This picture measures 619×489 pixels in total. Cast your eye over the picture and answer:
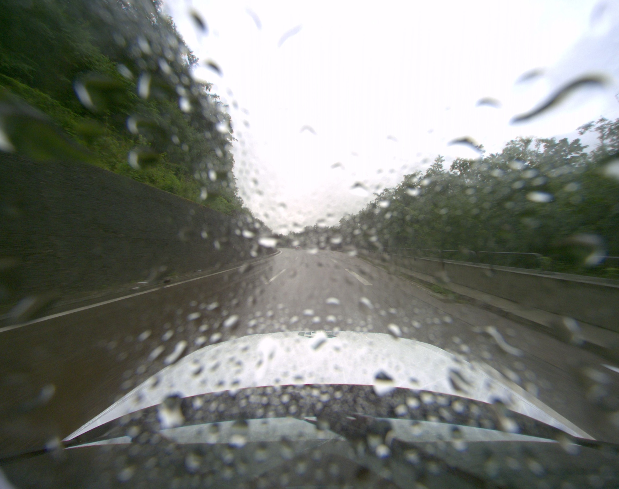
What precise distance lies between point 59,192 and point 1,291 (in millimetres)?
3616

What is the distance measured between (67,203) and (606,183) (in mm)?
16984

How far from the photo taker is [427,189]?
34.9m

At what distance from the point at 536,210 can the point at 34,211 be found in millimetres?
18368

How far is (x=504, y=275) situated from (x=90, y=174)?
1438cm

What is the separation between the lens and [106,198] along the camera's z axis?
376 inches

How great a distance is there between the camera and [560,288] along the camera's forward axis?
13.9ft

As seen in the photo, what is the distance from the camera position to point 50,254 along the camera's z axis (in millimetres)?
6879

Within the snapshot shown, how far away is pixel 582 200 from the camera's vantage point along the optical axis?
7.28m

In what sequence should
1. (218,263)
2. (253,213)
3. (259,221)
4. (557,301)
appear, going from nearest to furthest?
(557,301) → (218,263) → (253,213) → (259,221)

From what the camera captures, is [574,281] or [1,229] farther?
[1,229]

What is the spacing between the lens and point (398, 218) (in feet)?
92.3

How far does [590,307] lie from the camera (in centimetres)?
378

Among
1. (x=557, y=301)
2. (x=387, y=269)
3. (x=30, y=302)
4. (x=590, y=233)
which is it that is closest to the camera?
(x=557, y=301)

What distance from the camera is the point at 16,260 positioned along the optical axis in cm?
612

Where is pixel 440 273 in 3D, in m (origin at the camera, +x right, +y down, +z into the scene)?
(4.85, 1.15, 8.91)

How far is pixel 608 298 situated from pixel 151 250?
14.5 m

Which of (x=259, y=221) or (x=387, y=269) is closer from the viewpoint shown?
(x=387, y=269)

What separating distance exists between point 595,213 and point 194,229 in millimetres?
19862

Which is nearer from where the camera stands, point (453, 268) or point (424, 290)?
point (424, 290)

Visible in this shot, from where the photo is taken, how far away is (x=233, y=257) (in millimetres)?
22028

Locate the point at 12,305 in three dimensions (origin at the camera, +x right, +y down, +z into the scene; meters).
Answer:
(-7.34, 1.51, 5.63)

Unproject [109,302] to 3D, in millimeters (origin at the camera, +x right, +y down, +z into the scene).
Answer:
(-5639, 1605, 6374)
